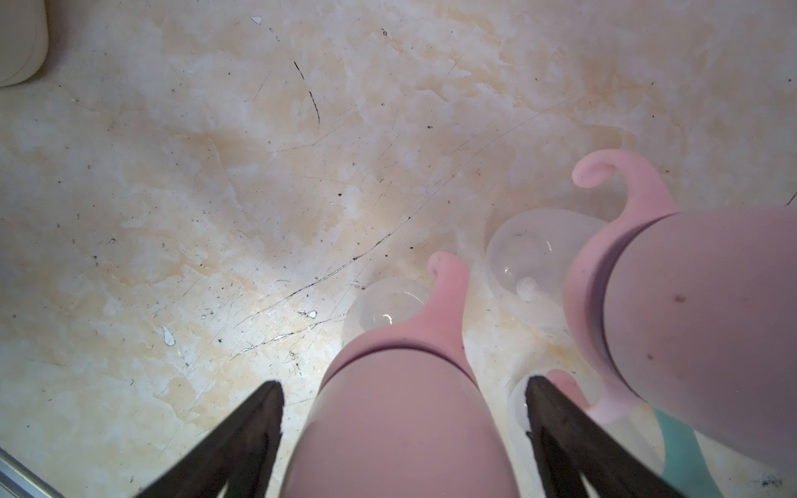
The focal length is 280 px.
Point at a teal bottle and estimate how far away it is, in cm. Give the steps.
Location: (677, 444)
Edges: (664, 463), (700, 447)
Size in pixels = √((700 - 664)² + (463 - 447)²) = 39 px
Real size ≈ 1.8 cm
Depth = focal length × real size / size in pixels = 280 × 1.8 / 39 = 12.9 cm
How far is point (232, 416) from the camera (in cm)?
7.6
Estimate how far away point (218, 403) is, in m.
0.234
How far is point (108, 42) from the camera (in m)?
0.216
